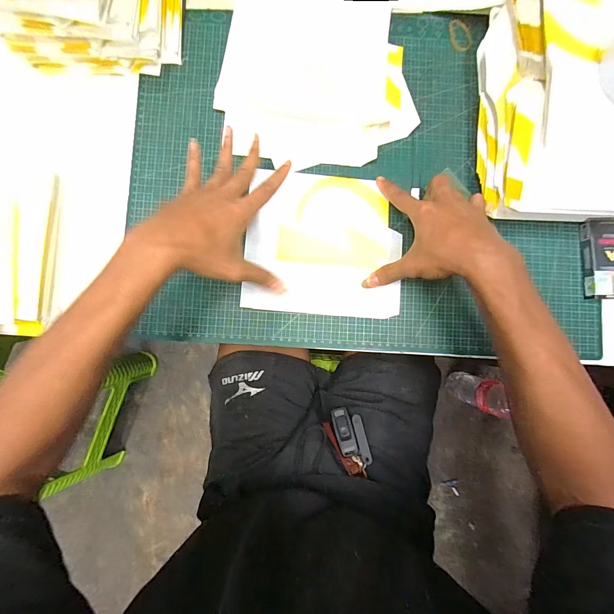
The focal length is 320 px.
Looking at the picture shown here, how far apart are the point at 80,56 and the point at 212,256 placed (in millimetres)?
336

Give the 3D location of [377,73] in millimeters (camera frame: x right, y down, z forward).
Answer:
(90, -295, 402)

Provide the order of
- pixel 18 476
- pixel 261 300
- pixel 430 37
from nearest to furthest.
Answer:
pixel 18 476 → pixel 261 300 → pixel 430 37

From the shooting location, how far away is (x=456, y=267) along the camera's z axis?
30.1 cm

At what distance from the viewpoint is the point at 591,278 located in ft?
1.281

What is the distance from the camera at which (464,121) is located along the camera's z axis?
0.416 meters

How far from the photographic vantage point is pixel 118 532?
3.441 ft

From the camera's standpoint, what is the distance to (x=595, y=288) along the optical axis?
387mm

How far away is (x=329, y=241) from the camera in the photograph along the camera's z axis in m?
0.396

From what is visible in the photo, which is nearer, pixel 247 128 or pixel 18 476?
pixel 18 476

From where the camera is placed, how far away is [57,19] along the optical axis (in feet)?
1.099

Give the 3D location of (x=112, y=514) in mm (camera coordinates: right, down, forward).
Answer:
(-643, 688, 1049)

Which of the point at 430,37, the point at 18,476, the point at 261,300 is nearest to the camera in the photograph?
the point at 18,476

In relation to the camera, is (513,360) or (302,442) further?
(302,442)

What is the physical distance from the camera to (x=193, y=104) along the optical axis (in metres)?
0.407

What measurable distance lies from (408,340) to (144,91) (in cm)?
45.9

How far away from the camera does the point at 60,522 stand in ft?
3.243

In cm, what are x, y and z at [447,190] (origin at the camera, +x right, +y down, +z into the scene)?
(15.7, -13.0, 35.5)

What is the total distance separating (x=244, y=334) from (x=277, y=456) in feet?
0.612

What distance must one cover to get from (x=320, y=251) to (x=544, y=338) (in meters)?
0.247

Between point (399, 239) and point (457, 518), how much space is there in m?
1.099

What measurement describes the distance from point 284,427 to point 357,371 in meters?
0.146

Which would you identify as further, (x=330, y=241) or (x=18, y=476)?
(x=330, y=241)
